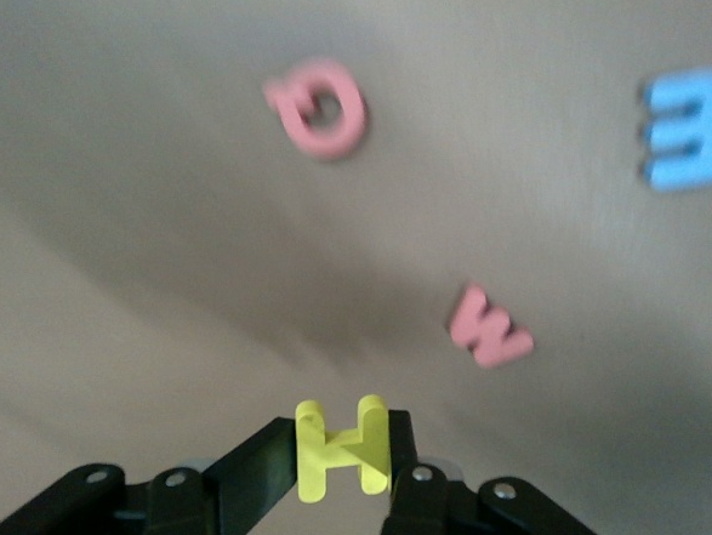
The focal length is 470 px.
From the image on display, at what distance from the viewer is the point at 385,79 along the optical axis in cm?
18.1

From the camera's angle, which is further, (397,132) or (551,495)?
(551,495)

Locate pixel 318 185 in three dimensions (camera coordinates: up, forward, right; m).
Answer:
(0.034, 0.197, -0.016)

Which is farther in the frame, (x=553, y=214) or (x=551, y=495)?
(x=551, y=495)

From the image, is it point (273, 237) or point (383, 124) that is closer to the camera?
point (383, 124)

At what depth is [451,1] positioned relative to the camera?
16.9 cm

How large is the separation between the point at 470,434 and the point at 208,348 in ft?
0.432

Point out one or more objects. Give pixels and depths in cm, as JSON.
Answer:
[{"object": "red W-shaped letter", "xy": [489, 329], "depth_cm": 19.5}, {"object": "red round letter", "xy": [320, 107], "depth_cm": 18.7}, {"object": "blue E-shaped letter", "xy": [685, 130], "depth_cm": 16.2}]

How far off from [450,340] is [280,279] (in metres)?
0.080

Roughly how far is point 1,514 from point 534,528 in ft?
1.090

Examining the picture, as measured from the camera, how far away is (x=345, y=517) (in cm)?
24.5

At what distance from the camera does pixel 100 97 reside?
201 millimetres

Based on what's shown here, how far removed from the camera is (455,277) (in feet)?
0.651

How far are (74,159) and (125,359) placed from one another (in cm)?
9.9

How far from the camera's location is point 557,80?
0.171m

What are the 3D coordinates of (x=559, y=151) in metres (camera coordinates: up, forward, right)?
(0.044, 0.177, 0.078)

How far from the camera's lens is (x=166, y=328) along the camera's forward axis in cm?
23.0

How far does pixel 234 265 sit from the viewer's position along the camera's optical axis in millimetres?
214
